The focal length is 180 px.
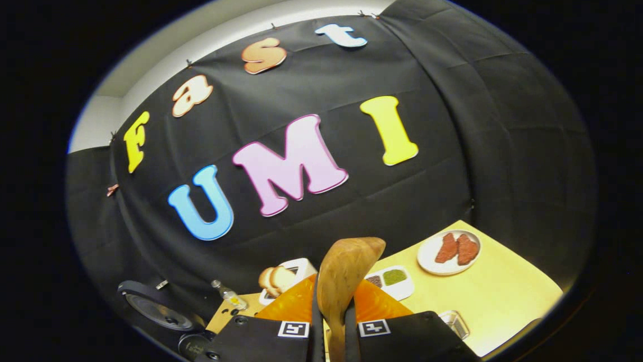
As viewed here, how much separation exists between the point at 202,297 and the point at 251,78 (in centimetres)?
131.2

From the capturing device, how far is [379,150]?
0.669 metres

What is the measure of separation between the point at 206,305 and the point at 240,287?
0.398m

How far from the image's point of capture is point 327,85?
0.647 meters

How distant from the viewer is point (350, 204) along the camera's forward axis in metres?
0.669

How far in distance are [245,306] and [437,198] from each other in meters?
0.991

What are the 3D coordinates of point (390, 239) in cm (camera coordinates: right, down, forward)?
(29.3, 28.1, 69.0)

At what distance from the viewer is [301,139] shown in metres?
0.640

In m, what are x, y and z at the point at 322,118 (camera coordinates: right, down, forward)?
(0.001, -0.270, 0.648)

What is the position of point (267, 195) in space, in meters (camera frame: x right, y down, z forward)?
(-0.200, 0.059, 0.645)

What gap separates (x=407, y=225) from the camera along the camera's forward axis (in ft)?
2.268

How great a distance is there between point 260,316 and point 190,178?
772 mm

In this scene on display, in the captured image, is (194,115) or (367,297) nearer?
(367,297)

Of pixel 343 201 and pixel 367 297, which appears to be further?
pixel 343 201

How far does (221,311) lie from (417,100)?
142.2 cm

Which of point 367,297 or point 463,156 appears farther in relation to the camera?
point 463,156

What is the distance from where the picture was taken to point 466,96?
0.538m

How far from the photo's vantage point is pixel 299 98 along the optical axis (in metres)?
0.639

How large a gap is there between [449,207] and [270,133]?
2.866 feet

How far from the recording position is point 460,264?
1.110 ft

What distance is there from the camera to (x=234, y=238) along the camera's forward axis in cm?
64.7
